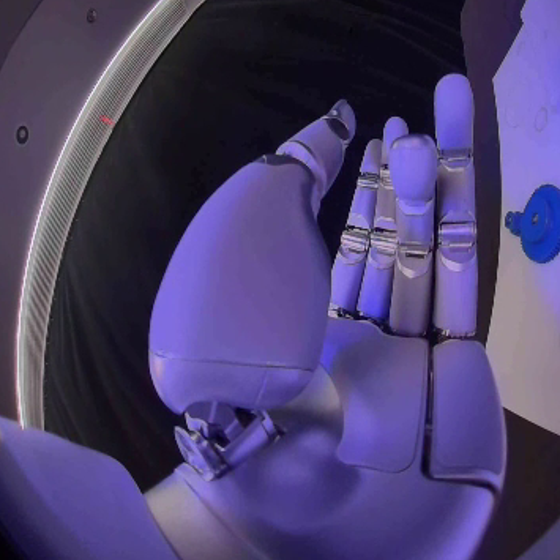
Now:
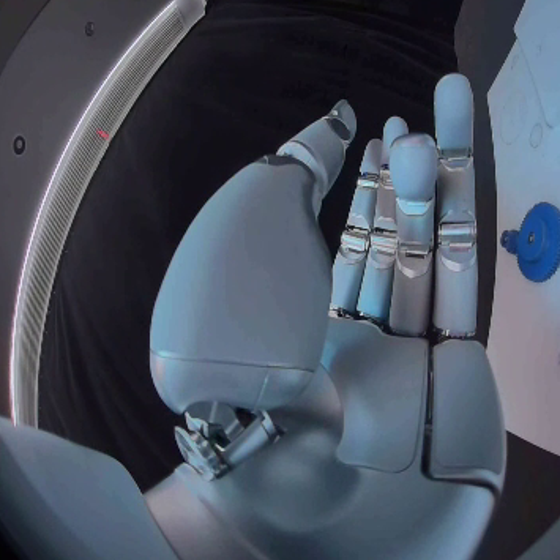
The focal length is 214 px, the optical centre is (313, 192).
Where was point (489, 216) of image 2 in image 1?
[494, 198]
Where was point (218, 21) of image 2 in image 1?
[221, 4]
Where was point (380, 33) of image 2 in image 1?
[385, 17]
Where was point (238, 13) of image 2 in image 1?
out of view
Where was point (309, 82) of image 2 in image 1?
[314, 65]
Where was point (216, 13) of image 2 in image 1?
out of view
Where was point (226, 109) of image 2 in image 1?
[230, 92]
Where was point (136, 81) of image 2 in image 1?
[139, 66]
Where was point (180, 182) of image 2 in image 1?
[184, 165]
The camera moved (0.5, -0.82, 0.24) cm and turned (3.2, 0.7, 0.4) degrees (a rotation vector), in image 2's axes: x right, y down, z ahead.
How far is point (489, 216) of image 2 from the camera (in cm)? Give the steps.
In image 1: (494, 198)
Lens distortion: too large to triangulate
Depth by eye ~ 26.1 cm
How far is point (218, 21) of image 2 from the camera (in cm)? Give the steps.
In image 1: (221, 4)
Lens distortion: too large to triangulate
Depth by eye ~ 105.0 cm
